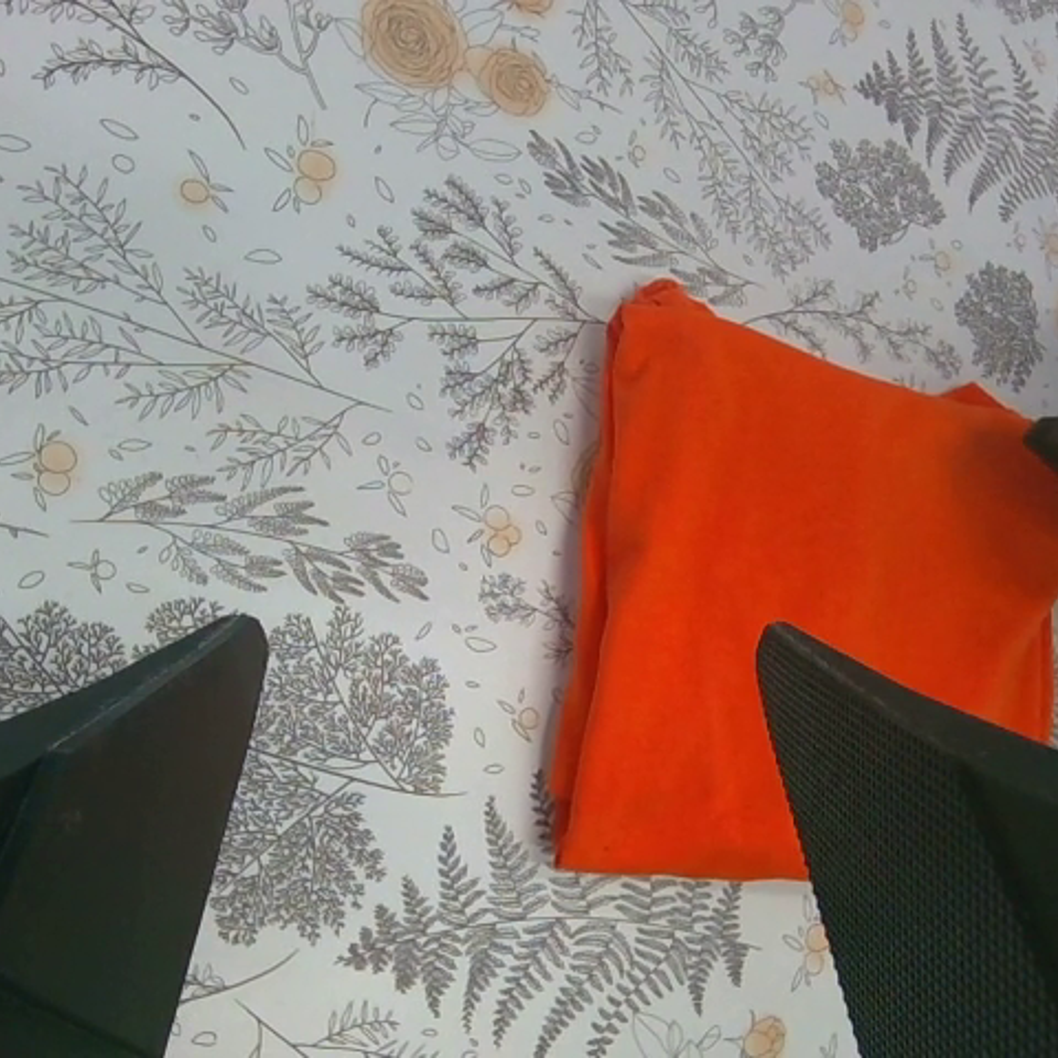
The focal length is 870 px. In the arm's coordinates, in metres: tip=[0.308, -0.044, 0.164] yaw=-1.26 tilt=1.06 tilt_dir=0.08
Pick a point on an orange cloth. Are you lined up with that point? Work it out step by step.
Orange cloth: pixel (821, 497)
Spot straight below the gripper: (331, 647)
Error right in the image: about 0.175 m
Error up in the image: about 0.058 m
Image right, in the arm's axes = (cos(yaw), sin(yaw)) = (cos(-1.26), sin(-1.26)) = (0.306, -0.952)
Image up, in the arm's axes = (-sin(yaw), cos(yaw)) = (0.952, 0.306)
Move = error right * image right + error up * image up = 0.175 * (0.306, -0.952) + 0.058 * (0.952, 0.306) = (0.109, -0.149) m
New position = tip + move = (0.308, -0.044) + (0.109, -0.149) = (0.417, -0.193) m
Distance to move = sqrt(0.109^2 + (-0.149)^2) = 0.185 m
Lined up (within 0.02 m)? 0.185 >= 0.02, so no
